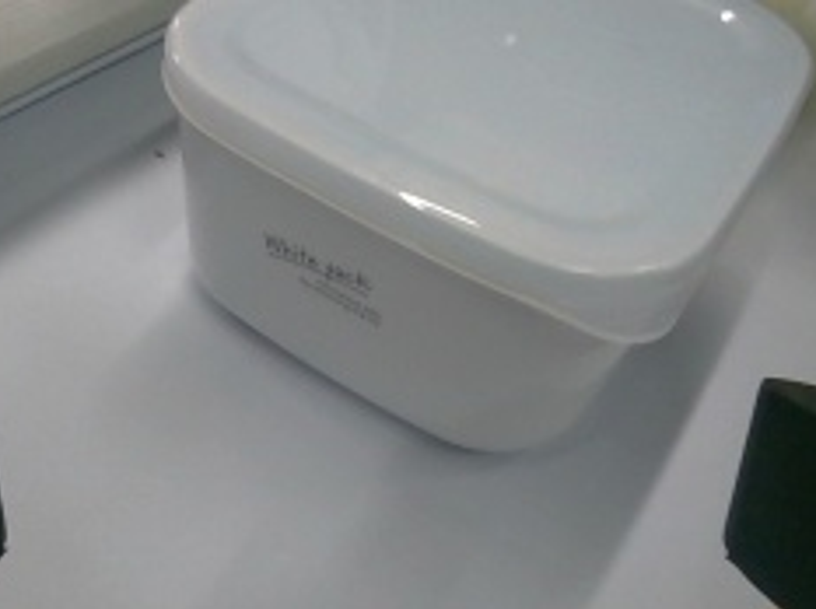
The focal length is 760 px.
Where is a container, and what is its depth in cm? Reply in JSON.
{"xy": [369, 225], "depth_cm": 13.1}
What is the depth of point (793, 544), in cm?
8.1
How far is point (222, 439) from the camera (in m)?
0.170
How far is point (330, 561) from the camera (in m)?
0.156
